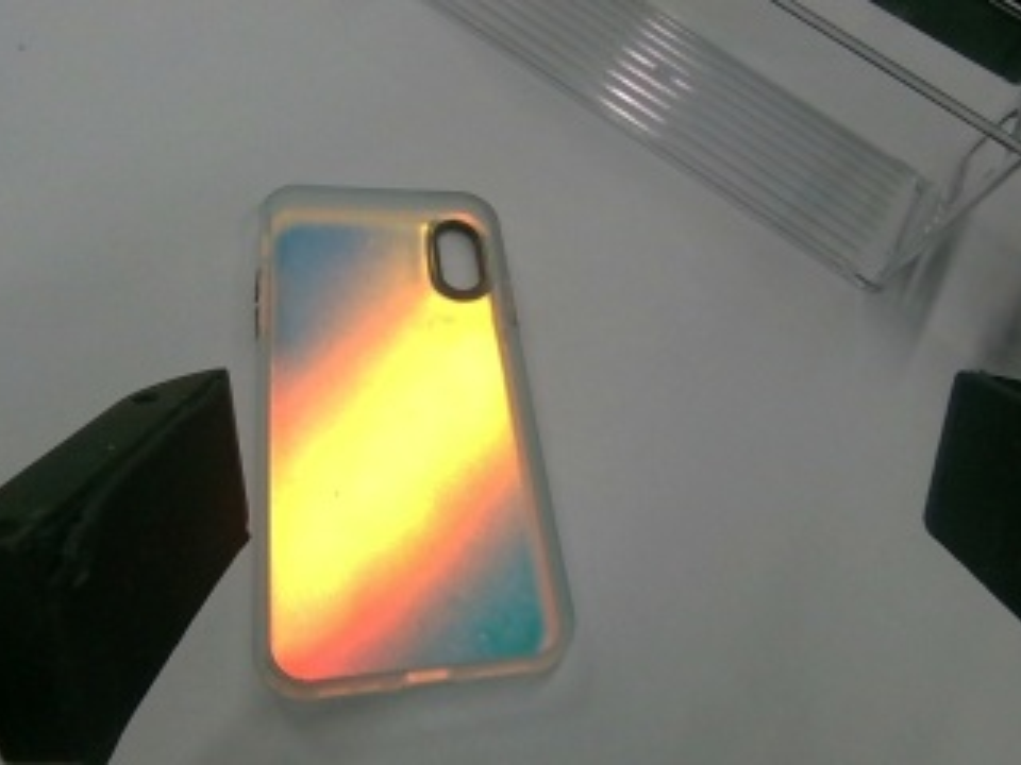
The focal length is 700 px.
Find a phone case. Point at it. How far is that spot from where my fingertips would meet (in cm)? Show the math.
Where the fingertips would meet: at (572, 395), depth ~ 11.2 cm
Phone case: at (413, 565), depth ~ 17.4 cm
Forward = object depth - fingertip depth = 17.4 - 11.2 = 6.2 cm
Right of the fingertips ~ -3.4 cm
Down from the fingertips ~ 4.4 cm
Total distance = sqrt(forward**2 + right**2 + down**2) = sqrt(6.2**2 + (-3.4)**2 + 4.4**2) = 8.3 cm
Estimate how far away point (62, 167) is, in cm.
20.8
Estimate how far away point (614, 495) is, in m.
0.198
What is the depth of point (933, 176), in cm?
31.9
